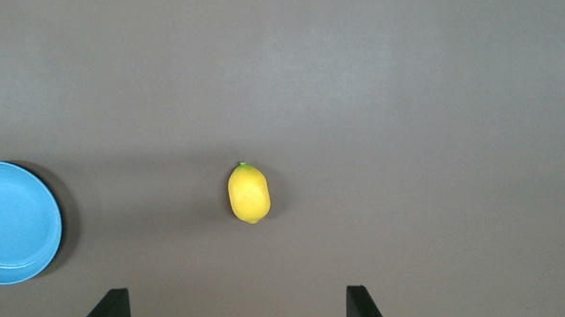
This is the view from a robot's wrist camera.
How far does the hand have to reach forward to get level with the lemon at column 247, row 184? (in cm) Answer: 36.8 cm.
